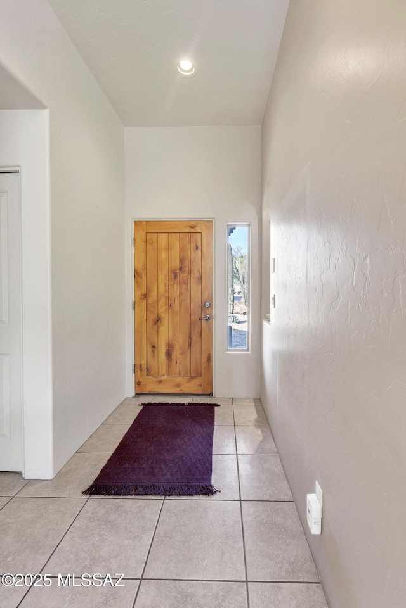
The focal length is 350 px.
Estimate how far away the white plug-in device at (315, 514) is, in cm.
137.7
